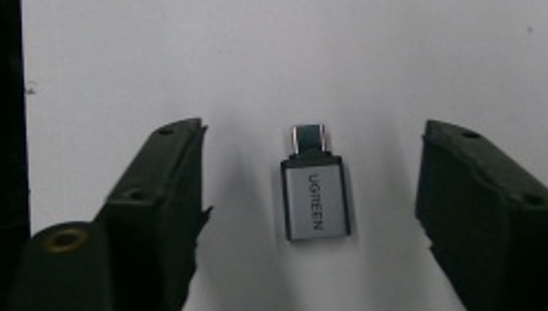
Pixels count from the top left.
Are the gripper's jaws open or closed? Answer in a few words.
They are open.
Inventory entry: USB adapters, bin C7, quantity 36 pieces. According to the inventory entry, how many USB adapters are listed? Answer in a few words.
36 pieces
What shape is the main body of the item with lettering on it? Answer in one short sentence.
Its main body is roughly rectangular.
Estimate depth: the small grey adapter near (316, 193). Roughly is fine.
109 mm
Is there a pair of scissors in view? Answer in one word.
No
